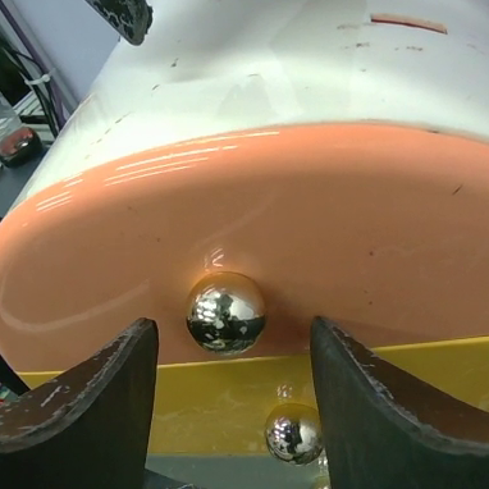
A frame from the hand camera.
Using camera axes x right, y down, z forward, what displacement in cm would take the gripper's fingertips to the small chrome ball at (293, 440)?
[2.0, 4.0, 1.7]
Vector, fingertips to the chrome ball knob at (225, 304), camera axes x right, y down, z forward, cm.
[-0.1, -0.9, -2.4]
